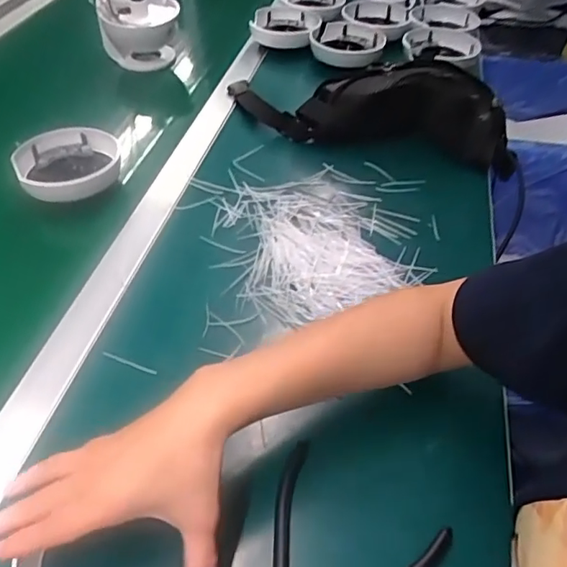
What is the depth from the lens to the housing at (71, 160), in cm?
63.7
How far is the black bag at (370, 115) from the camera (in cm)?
72.6
